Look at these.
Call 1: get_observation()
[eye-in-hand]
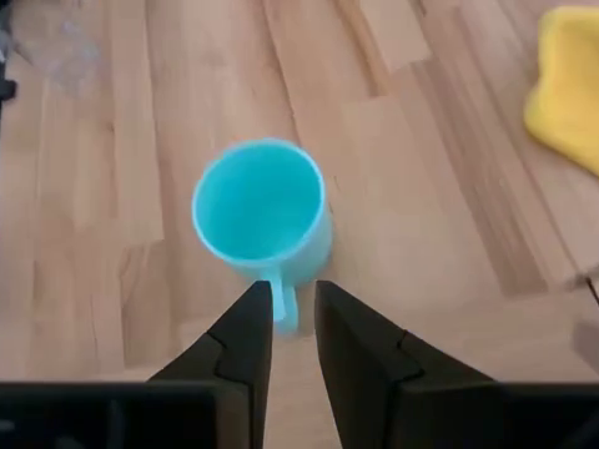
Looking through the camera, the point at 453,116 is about 35.3 centimeters away.
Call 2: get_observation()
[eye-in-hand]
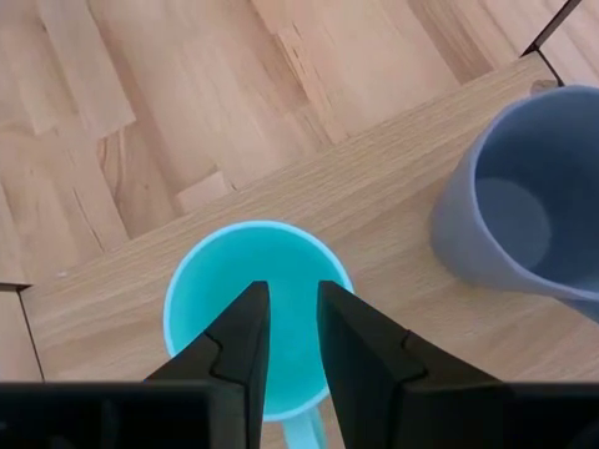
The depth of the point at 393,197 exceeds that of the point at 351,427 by 18.6 centimeters.
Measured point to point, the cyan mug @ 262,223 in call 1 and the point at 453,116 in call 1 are 18.4 centimeters apart.
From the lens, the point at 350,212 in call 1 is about 33.6 centimeters away.
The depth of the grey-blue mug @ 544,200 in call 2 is 25.3 centimeters.
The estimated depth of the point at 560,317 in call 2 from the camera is 25.3 centimeters.
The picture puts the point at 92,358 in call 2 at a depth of 26.3 centimeters.
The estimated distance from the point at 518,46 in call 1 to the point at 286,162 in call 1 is 24.5 centimeters.
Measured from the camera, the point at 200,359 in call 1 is 6.3 centimeters away.
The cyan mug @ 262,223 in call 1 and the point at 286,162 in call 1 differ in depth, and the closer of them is the point at 286,162 in call 1.
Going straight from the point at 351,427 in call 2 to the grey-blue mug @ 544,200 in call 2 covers 22.2 centimeters.
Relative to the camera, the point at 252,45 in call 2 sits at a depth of 35.0 centimeters.
